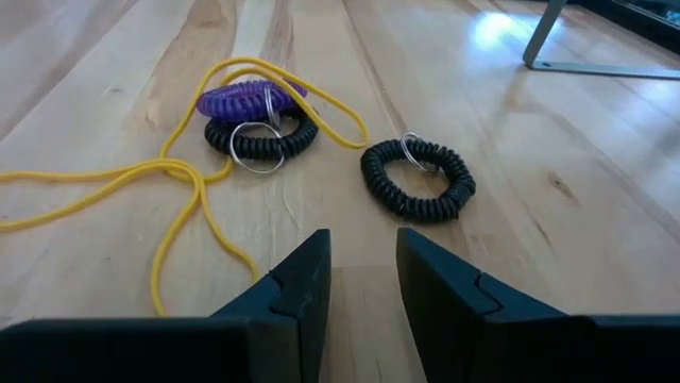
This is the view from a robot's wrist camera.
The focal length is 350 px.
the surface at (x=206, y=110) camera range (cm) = 15.8
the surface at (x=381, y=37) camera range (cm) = 29.6
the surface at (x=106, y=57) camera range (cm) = 21.6
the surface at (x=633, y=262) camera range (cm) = 14.2
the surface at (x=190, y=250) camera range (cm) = 12.1
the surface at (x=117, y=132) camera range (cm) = 16.4
